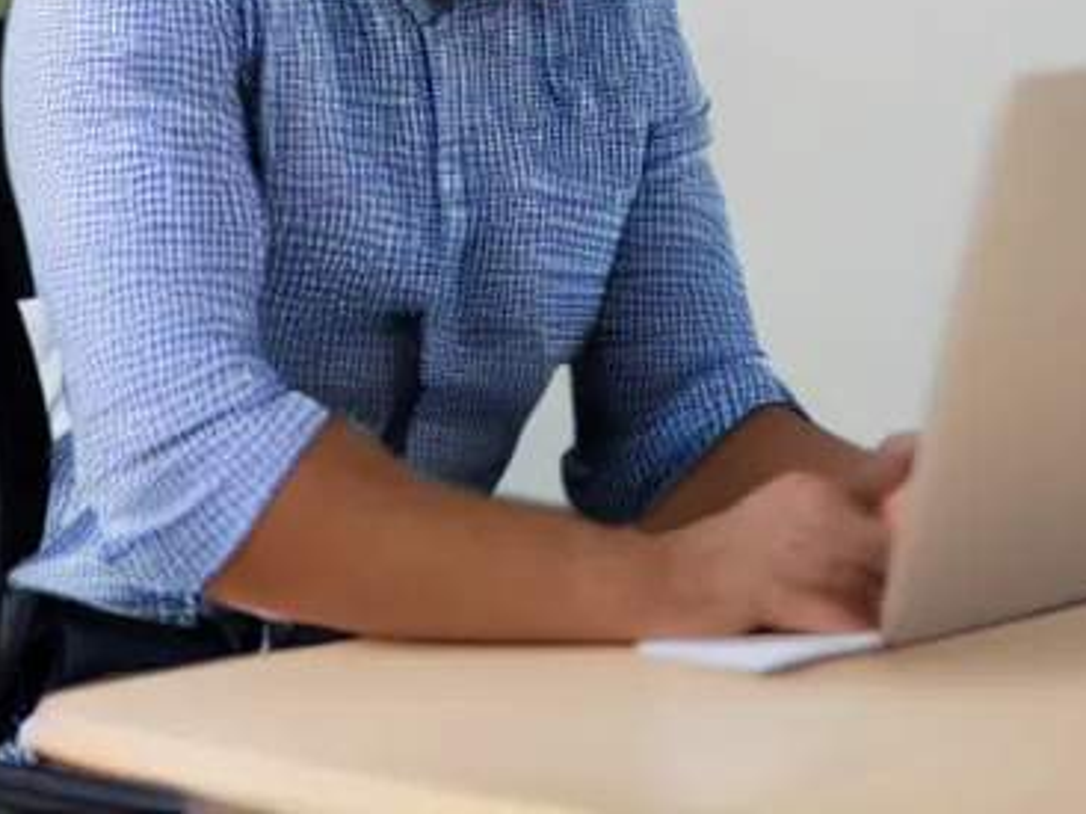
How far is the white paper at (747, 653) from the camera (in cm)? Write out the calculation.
Endpoints: (640, 650), (881, 647)
Real size ≈ 8.7 cm
Size in the image = √((881 − 640)² + (650 − 647)²) = 241 px
Focal length ≈ 4750 px
Distance = focal length × real size / size in the image = 4750 × 8.7 / 241 = 171.5 cm
